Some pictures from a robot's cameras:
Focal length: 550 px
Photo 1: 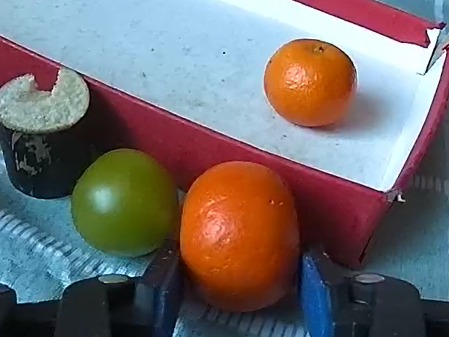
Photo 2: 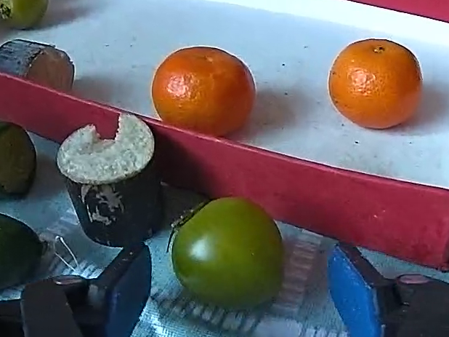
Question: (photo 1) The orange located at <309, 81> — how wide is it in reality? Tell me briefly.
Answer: Probably around 0.042 m.

